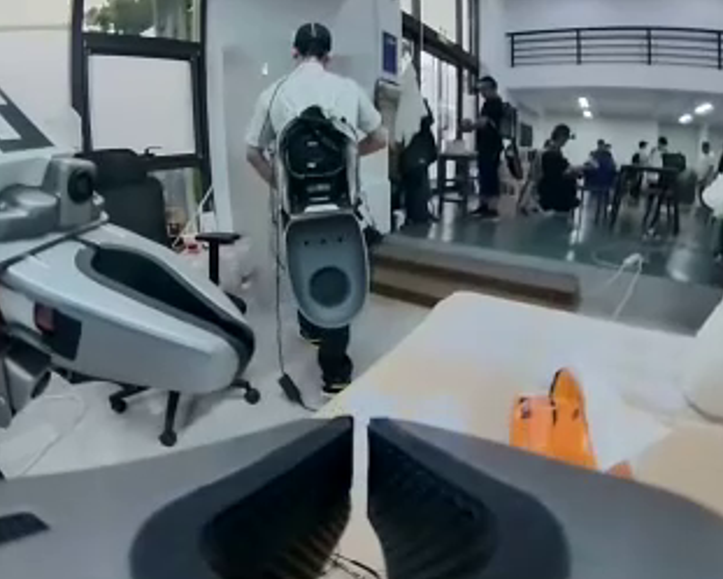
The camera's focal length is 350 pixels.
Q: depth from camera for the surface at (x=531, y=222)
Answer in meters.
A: It's 3.597 meters away.
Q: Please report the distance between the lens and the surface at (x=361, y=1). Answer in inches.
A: Looks like 110.0 inches.
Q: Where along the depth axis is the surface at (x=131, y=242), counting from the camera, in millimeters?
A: Approximately 169 millimeters.
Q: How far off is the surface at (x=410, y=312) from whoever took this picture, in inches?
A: About 93.1 inches.
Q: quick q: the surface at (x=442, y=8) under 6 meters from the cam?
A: Yes.
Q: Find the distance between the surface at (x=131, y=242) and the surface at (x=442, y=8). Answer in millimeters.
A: My estimate is 5363 millimeters.
